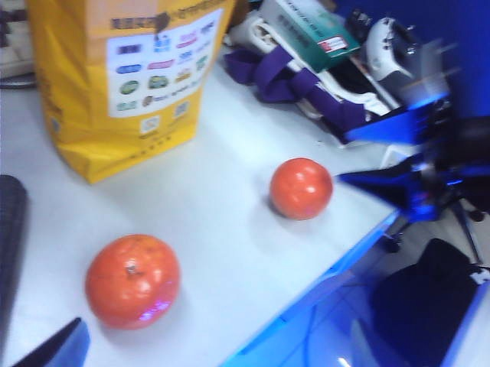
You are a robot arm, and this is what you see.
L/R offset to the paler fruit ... 8.4 cm left.
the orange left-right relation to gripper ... Right.
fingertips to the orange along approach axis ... 28.1 cm.
